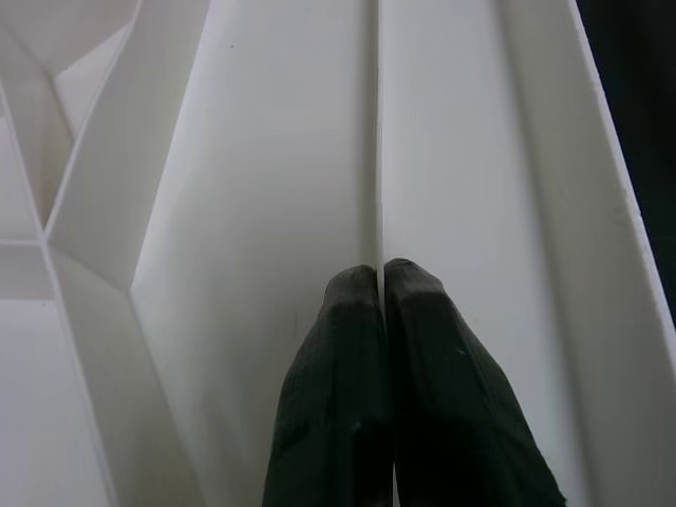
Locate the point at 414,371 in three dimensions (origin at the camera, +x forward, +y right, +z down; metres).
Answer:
(0.061, 0.010, 0.017)

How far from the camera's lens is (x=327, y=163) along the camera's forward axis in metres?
0.14

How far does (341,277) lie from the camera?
9.4 centimetres

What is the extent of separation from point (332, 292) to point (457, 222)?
0.06 meters

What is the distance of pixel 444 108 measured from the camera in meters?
0.15

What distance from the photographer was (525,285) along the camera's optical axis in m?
0.13

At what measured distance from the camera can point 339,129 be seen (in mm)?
142

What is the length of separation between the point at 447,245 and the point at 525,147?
46 mm

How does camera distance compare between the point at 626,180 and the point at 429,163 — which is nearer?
the point at 626,180

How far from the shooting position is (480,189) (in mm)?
135

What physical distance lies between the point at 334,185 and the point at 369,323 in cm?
7.6

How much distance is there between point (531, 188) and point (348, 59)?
8.3 centimetres

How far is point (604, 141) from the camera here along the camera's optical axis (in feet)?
0.36

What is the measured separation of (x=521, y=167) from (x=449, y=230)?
0.109 ft

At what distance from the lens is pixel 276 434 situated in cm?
7.8

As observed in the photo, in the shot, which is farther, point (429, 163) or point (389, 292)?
point (429, 163)

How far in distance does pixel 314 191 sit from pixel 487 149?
0.06 meters

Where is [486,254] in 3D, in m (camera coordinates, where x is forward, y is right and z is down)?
(0.126, 0.043, 0.000)

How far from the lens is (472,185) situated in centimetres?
13.6

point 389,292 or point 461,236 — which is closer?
point 389,292

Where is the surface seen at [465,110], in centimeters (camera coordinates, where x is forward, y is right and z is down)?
(14.9, 4.3, -5.0)
